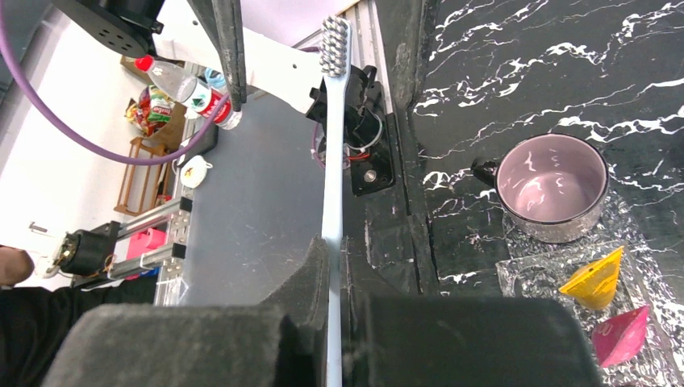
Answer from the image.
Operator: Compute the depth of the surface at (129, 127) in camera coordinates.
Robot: About 92.7 inches
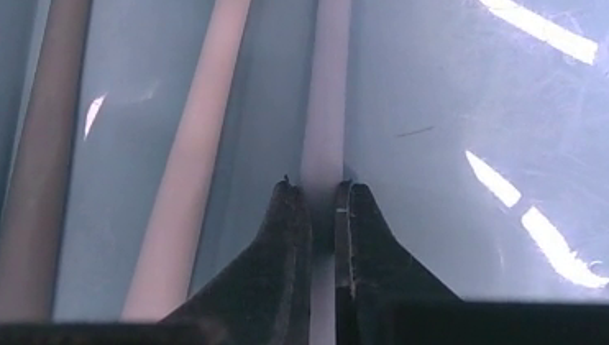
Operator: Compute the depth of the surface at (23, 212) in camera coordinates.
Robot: About 6.1 inches
